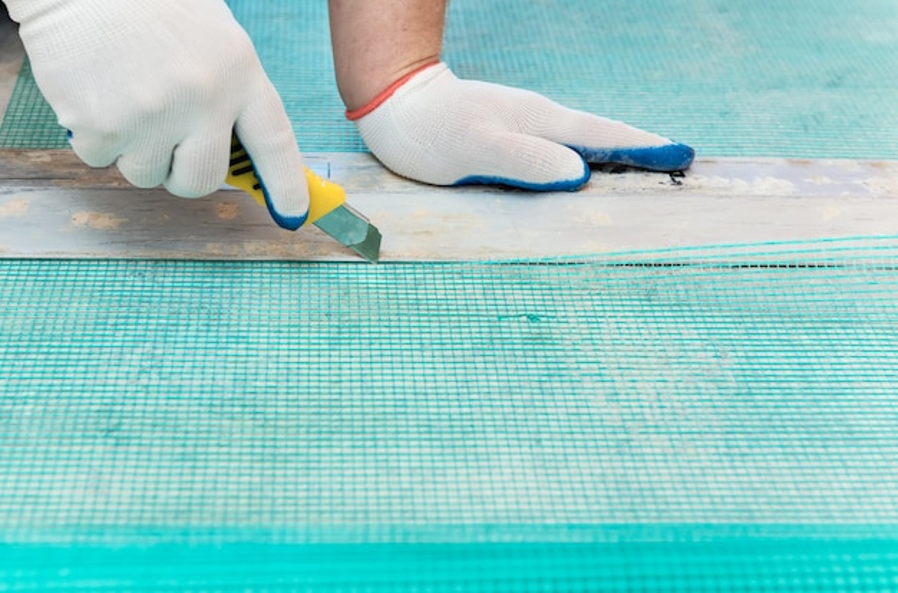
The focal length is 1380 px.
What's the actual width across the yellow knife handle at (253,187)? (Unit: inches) ~1.2 in
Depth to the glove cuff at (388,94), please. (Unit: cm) ~80.3 cm
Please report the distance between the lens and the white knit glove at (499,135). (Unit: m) ~0.790 m
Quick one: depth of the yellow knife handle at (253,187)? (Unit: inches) ~28.6 in
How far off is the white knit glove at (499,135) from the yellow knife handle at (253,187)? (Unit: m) ~0.151 m
